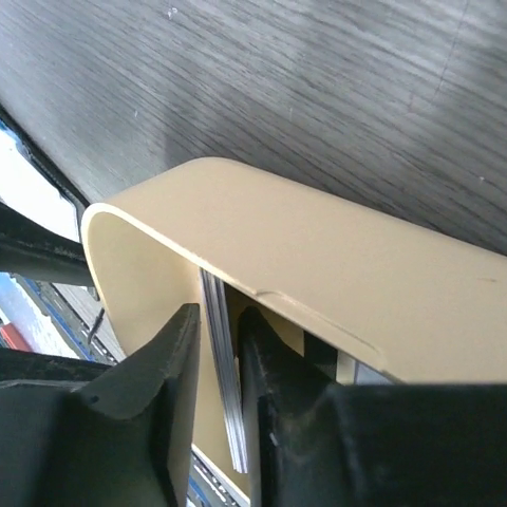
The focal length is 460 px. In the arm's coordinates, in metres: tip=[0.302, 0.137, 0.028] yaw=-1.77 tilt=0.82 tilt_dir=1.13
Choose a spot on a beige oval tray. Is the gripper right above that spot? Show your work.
Beige oval tray: pixel (434, 308)
Where the gripper would land: (262, 283)
Error right in the image: about 0.062 m
Error up in the image: about 0.053 m (as if seen from straight overhead; perspective puts the point's pixel below the landing spot)
Image right, in the arm's axes = (cos(yaw), sin(yaw)) = (cos(-1.77), sin(-1.77)) = (-0.198, -0.980)
Image up, in the arm's axes = (-sin(yaw), cos(yaw)) = (0.980, -0.198)
Move = error right * image right + error up * image up = 0.062 * (-0.198, -0.980) + 0.053 * (0.980, -0.198) = (0.040, -0.071) m
New position = tip + move = (0.302, 0.137) + (0.040, -0.071) = (0.342, 0.066) m
Length of the move = sqrt(0.040^2 + (-0.071)^2) = 0.081 m
Lined up (within 0.02 m)? 0.081 >= 0.02, so no
